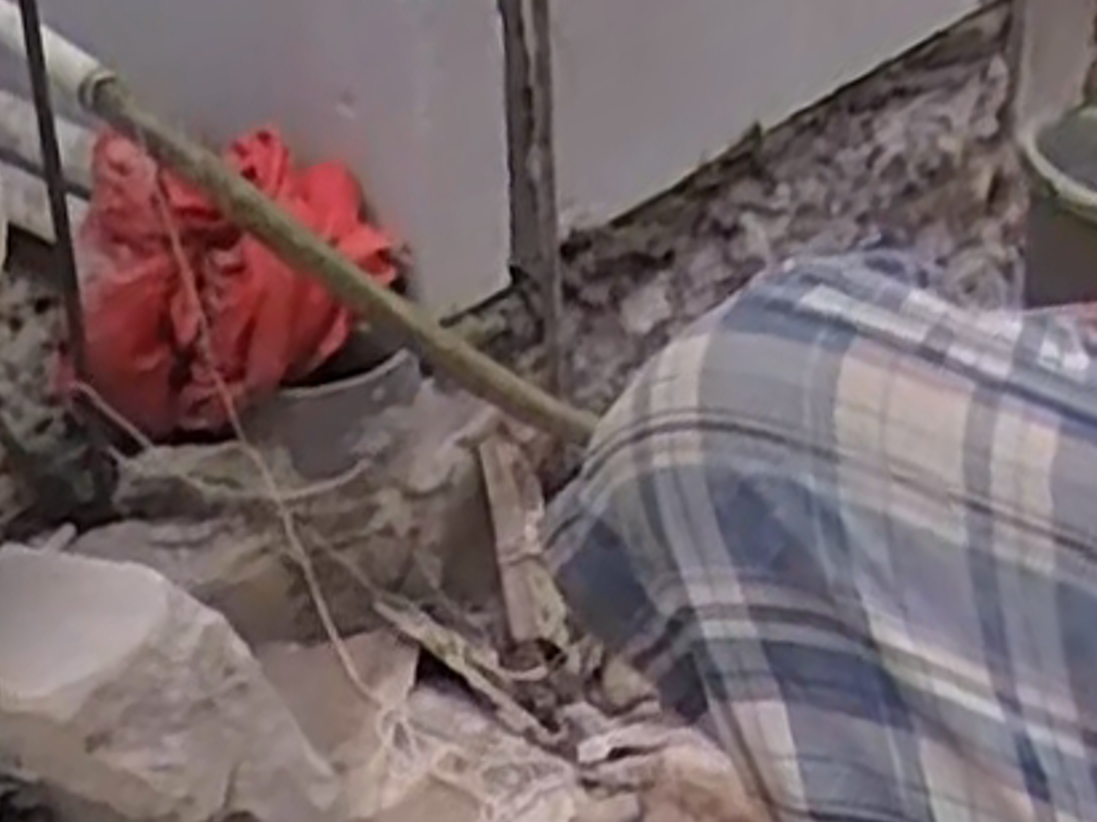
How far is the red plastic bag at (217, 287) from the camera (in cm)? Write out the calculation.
Edges: (80, 273), (401, 273)
Physical span ≈ 17.8 cm
Apparent span = 401 − 80 = 321 px
Focal length ≈ 1840 px
Distance from the camera = focal length × physical span ÷ apparent span = 1840 × 17.8 ÷ 321 = 102.0 cm
